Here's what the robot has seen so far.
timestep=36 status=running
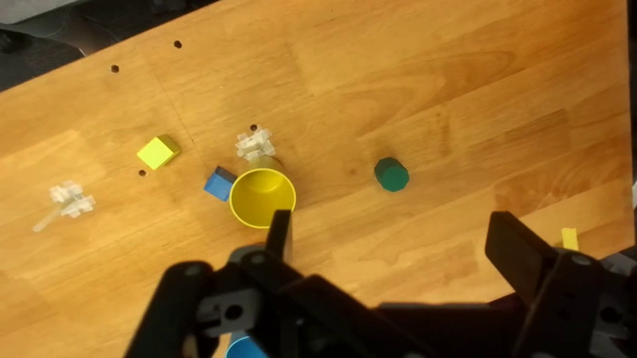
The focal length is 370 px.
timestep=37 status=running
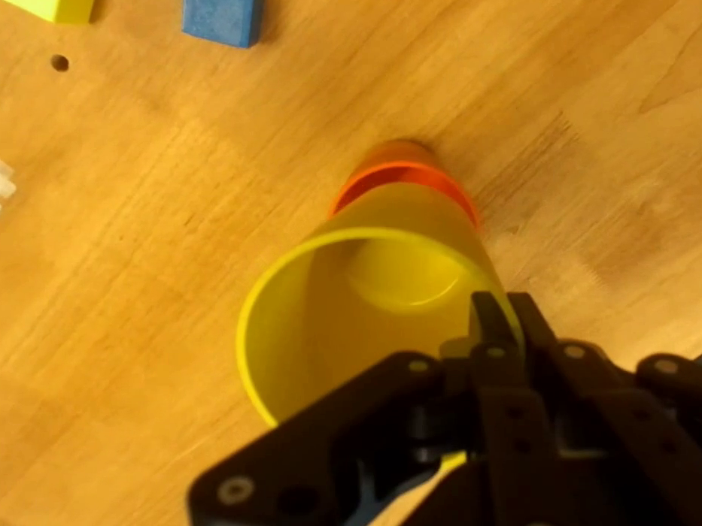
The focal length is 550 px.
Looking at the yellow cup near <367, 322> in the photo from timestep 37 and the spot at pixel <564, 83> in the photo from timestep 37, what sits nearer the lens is the yellow cup near <367, 322> in the photo from timestep 37.
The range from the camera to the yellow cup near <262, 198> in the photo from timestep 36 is 49.8 centimetres.
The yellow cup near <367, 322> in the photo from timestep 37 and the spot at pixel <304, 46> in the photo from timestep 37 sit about 18.4 centimetres from each other.
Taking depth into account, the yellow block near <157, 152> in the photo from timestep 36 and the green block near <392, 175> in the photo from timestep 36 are 30.0 centimetres apart.
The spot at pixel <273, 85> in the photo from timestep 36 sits 46.3 centimetres from the camera.
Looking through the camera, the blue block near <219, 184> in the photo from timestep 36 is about 47.4 centimetres away.
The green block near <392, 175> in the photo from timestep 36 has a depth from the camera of 48.6 centimetres.
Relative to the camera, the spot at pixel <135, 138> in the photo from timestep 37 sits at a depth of 34.9 centimetres.
